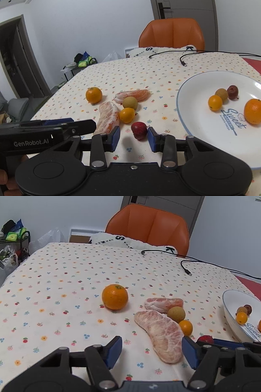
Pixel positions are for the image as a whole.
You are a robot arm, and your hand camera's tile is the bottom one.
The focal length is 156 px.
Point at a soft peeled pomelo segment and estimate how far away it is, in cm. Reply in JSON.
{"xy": [162, 336], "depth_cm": 19.0}
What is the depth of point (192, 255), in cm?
170.2
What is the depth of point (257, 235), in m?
0.887
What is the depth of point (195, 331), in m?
0.236
